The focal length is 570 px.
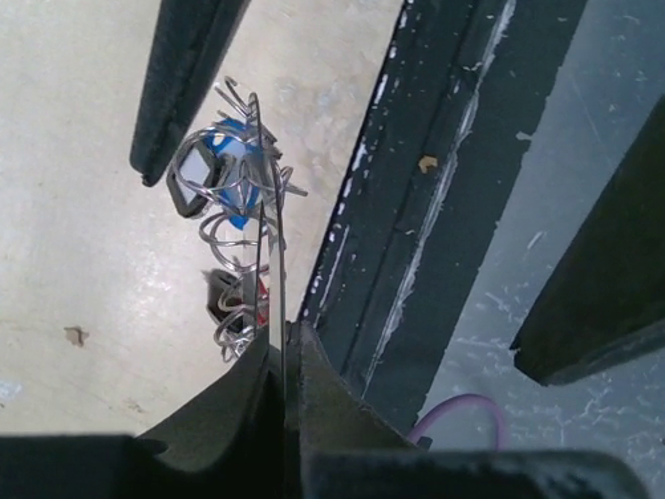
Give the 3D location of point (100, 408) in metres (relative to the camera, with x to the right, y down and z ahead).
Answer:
(-0.166, 0.113, 0.405)

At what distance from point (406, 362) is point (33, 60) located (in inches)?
12.53

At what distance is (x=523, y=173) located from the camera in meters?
0.393

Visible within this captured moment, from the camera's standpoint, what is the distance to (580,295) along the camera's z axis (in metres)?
0.094

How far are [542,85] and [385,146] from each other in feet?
0.365

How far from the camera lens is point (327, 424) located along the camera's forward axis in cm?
8.2

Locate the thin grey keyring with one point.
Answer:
(244,243)

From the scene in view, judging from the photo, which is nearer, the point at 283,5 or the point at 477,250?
the point at 283,5

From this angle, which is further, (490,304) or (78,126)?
(490,304)

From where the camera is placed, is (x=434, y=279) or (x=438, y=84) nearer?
(x=438, y=84)

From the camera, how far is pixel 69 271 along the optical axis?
0.373m

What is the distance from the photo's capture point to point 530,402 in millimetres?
450

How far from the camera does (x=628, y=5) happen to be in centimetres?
36.9

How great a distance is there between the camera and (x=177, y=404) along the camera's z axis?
16.27 inches

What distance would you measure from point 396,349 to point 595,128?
20.7 centimetres

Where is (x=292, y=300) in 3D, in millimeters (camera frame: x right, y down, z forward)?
(-28, 36, 403)

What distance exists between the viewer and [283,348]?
0.117m
